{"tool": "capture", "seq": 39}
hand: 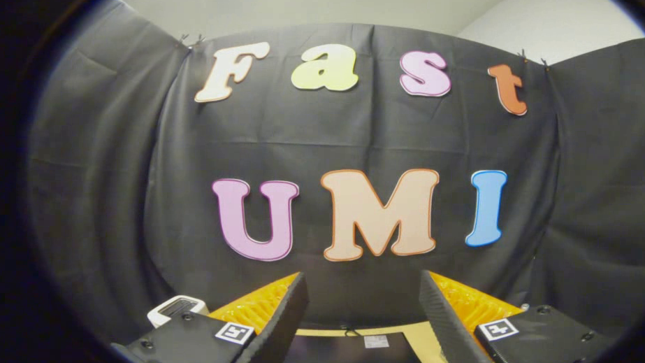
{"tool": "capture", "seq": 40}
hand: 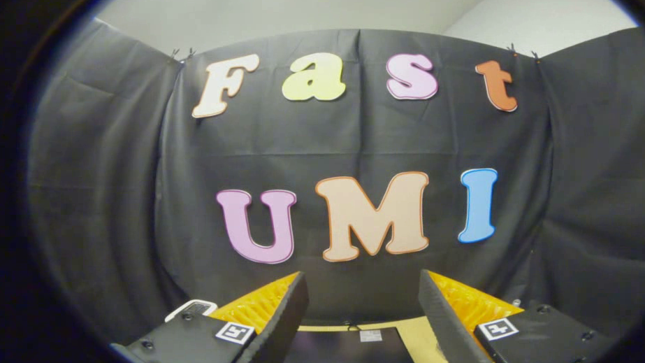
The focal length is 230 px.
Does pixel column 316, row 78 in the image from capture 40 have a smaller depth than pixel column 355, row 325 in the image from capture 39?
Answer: Nope.
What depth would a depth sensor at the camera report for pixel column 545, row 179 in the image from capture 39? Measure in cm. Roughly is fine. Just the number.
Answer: 63
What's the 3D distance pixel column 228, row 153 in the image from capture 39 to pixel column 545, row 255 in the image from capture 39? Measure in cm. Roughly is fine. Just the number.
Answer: 139
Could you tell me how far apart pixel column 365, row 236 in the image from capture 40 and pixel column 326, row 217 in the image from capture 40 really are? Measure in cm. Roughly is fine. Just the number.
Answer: 14
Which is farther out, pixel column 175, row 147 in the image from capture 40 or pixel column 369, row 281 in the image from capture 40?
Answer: pixel column 175, row 147 in the image from capture 40
